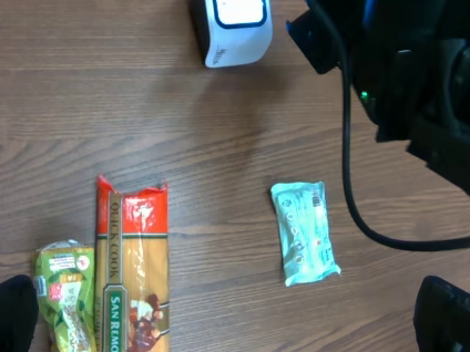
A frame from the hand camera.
forward TCP travel left to the packet at x=310, y=266	0.298 meters
TCP lateral offset to the packet at x=310, y=266	0.119 meters to the right
